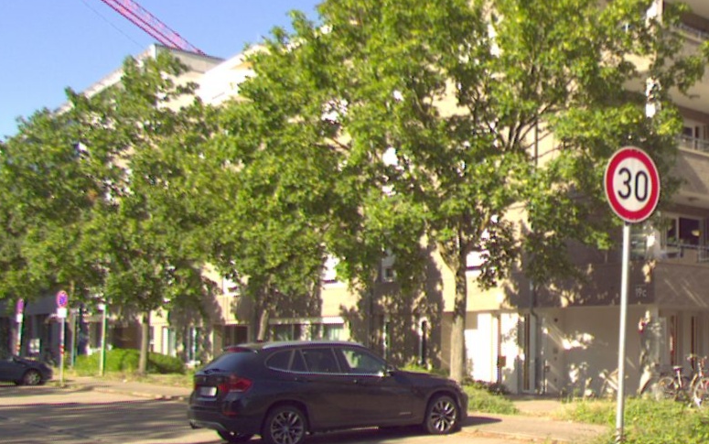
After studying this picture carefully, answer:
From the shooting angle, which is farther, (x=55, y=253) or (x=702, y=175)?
(x=55, y=253)

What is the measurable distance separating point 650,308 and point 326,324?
1594 cm

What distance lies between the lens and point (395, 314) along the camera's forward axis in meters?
31.0

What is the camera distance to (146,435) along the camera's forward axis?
1679cm

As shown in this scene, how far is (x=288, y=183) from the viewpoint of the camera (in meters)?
17.5

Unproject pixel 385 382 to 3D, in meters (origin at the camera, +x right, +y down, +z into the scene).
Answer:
(0.49, 2.40, 14.18)

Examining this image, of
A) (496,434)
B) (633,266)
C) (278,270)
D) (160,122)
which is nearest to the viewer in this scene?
(496,434)

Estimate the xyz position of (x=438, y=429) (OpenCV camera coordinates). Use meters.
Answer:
(1.35, 3.27, 14.68)

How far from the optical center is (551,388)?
2480 cm

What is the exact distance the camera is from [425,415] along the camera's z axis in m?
14.5

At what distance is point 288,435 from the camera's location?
43.3 ft

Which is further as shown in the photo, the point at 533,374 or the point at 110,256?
the point at 110,256

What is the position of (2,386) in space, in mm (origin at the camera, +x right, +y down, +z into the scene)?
(-12193, 5813, 35390)

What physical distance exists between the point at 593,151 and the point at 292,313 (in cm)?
2302

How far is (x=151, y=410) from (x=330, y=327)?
1260 centimetres

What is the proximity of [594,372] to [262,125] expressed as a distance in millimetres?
11707

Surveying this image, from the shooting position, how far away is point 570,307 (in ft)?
78.1

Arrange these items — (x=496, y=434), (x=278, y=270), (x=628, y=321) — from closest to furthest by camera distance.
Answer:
1. (x=496, y=434)
2. (x=628, y=321)
3. (x=278, y=270)

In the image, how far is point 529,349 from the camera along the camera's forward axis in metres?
25.3

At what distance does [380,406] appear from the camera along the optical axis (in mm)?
14054

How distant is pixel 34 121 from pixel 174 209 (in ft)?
36.5

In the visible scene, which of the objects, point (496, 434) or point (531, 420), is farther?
point (531, 420)

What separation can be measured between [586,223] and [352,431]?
31.0 feet
